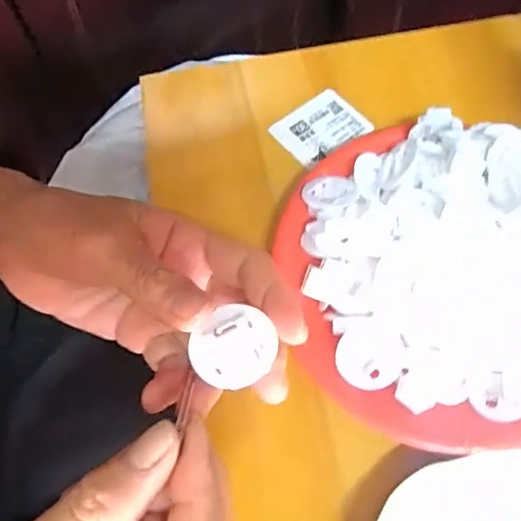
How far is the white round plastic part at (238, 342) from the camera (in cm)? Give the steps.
Edge pixels: (187, 347), (279, 347)
Real span ≈ 3.5 cm
Span in the image = 279 − 187 = 92 px
Focal length ≈ 530 px
Distance = focal length × real span ÷ span in the image = 530 × 3.5 ÷ 92 = 20.2 cm
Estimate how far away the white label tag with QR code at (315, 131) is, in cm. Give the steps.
Edge pixels: (286, 150), (354, 107)
Real span ≈ 5.7 cm
Span in the image = √((354 − 286)² + (150 − 107)²) = 80 px
Distance = focal length × real span ÷ span in the image = 530 × 5.7 ÷ 80 = 37.8 cm
